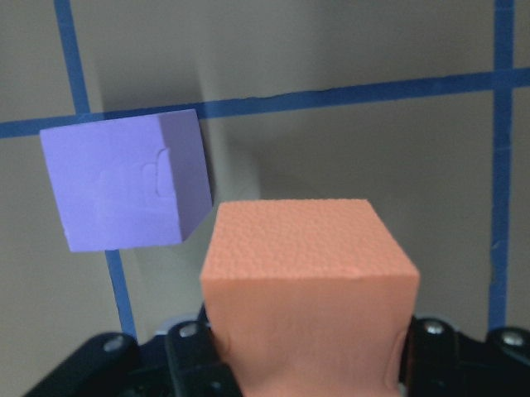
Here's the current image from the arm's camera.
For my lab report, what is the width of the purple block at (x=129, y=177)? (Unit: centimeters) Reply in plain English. roughly 7.8 cm
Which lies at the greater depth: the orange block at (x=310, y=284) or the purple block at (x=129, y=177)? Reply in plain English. Farther: the purple block
